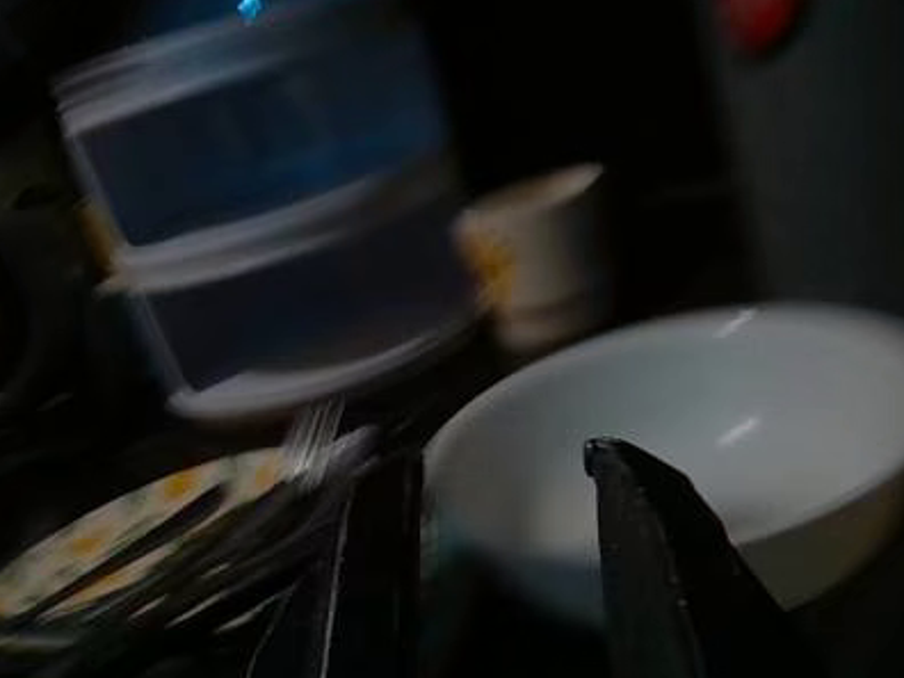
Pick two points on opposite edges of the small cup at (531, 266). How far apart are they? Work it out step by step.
Real size ≈ 7.6 cm
Endpoints: (480, 287), (605, 237)
Size in pixels = √((605 − 480)² + (287 − 237)²) = 135 px
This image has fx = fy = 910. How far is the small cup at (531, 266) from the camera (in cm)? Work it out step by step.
Depth = focal length × real size ÷ size in pixels = 910 × 7.6 ÷ 135 = 51.2 cm
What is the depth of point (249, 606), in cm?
29.7
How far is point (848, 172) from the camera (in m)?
0.359
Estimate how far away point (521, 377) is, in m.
0.341
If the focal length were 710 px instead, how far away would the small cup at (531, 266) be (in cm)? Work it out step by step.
Depth = focal length × real size ÷ size in pixels = 710 × 7.6 ÷ 135 = 40.0 cm
